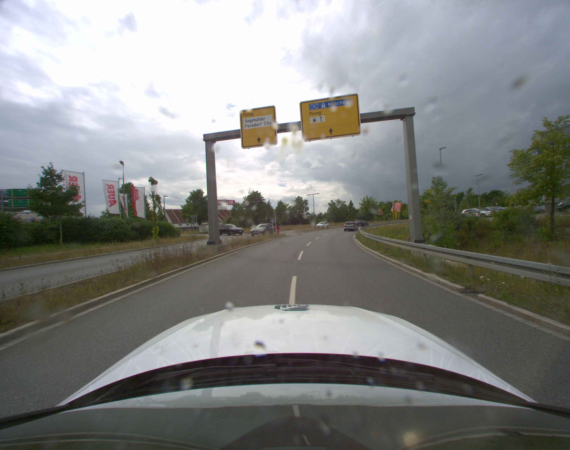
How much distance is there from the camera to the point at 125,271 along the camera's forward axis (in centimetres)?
652

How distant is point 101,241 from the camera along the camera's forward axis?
820 inches

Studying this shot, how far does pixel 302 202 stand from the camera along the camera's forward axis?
68.9 metres

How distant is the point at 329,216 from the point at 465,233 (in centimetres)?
6293

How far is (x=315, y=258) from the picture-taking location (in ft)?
31.1

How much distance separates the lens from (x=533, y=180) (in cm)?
901

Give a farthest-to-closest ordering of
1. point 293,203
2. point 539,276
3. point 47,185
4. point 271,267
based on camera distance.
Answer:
1. point 293,203
2. point 47,185
3. point 271,267
4. point 539,276

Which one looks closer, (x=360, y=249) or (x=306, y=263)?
(x=306, y=263)

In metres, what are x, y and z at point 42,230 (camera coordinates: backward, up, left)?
(-18.01, -0.55, 20.78)

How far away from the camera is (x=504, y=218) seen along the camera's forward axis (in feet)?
41.0

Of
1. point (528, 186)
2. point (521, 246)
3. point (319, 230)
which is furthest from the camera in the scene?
point (319, 230)

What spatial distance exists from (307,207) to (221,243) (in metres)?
60.4

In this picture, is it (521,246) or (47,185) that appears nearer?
(521,246)

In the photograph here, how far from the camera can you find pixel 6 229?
44.7ft

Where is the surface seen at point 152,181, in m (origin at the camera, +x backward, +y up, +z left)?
(-17.70, 3.48, 11.29)

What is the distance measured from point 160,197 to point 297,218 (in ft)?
172

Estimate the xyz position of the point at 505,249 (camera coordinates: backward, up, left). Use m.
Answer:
(-11.26, -1.32, -11.44)

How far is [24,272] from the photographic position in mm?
7692

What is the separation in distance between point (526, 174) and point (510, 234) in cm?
451

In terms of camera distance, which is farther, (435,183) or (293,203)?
(293,203)

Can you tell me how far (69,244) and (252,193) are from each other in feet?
157

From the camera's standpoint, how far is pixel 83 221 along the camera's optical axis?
19.9m

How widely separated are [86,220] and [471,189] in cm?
5438
